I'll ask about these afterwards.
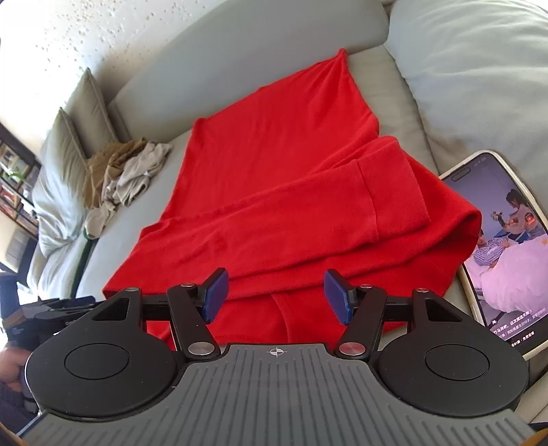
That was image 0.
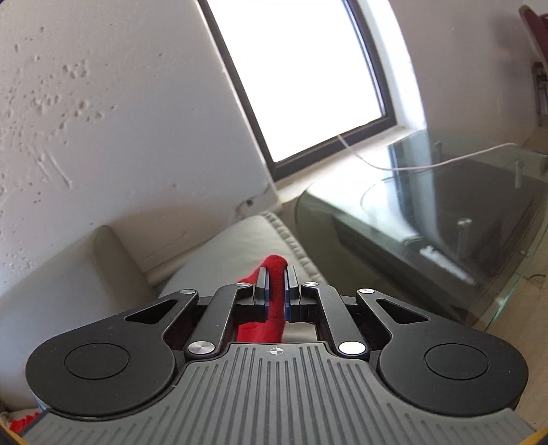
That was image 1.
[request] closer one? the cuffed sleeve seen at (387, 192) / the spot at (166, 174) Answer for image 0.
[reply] The cuffed sleeve seen at (387, 192)
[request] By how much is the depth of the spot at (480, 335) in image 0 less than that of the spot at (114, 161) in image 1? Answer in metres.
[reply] 0.350 m
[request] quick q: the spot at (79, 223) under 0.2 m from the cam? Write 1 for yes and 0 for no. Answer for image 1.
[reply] 0
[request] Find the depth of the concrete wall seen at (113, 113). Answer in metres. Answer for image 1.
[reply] 0.373 m
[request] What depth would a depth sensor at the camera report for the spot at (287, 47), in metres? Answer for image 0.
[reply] 0.471 m
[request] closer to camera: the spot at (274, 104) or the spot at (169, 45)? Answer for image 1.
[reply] The spot at (169, 45)
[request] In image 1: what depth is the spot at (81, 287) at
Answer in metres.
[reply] 0.323 m
